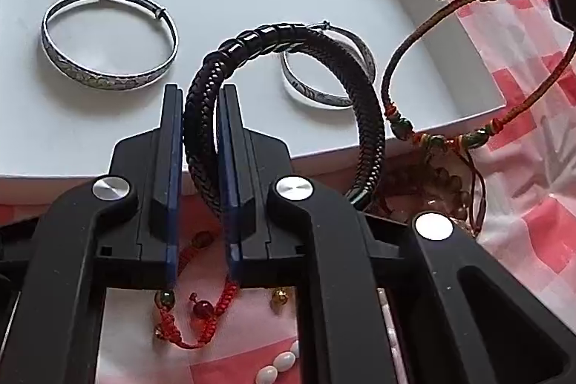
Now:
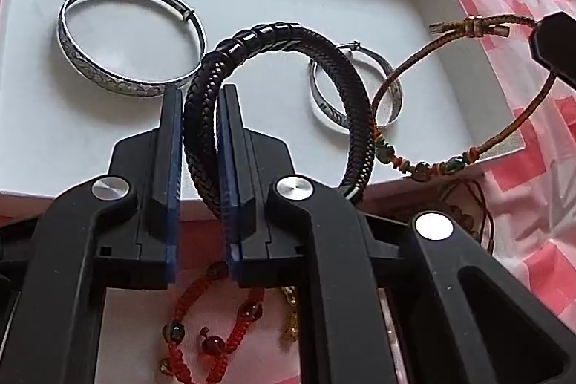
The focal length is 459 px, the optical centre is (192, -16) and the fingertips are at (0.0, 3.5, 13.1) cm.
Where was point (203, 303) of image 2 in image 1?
[191, 272]
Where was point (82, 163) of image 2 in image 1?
[71, 151]
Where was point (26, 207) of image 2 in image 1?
[21, 192]
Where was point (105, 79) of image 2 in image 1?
[86, 77]
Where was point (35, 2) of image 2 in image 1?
[19, 17]
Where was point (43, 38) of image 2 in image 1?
[29, 47]
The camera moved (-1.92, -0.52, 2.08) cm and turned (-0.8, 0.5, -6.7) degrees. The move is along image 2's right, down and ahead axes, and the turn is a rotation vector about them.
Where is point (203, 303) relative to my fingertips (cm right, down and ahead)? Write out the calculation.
Match in image 1: (191, 272)
Lens distortion: too large to triangulate
Estimated depth ≈ 14.1 cm
Right of the camera ≈ 0.4 cm
Down from the camera ≈ 11.9 cm
From the fingertips = (right, down, depth) − fingertips = (0.4, 11.9, 14.1) − (0.0, 3.5, 13.1) = (0.4, 8.4, 1.0) cm
Between the fingers? no
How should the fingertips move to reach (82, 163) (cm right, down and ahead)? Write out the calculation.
Match in image 1: (71, 151)
Lens distortion: large, but it mostly cancels out here
With the camera's turn undone = (71, 151) rotated by (0.8, -0.5, 6.7) degrees = (49, 129)
Shift in y = 129 − 163 = -34 px
Pixels from centre = 129 − (-16) = 145 px
Depth = (focal length × move down − pixels from centre × move ahead) / shift = (459 × (-0.52) − 145 × 2.08) / (-34) = (-238.68 − 301.6) / (-34) = -540.28 / (-34) = 15.9 cm
Right of the camera ≈ -4.1 cm
Down from the camera ≈ 6.7 cm
From the fingertips = (right, down, depth) − fingertips = (-4.1, 6.7, 15.9) − (0.0, 3.5, 13.1) = (-4.1, 3.2, 2.8) cm
Between the fingers? no
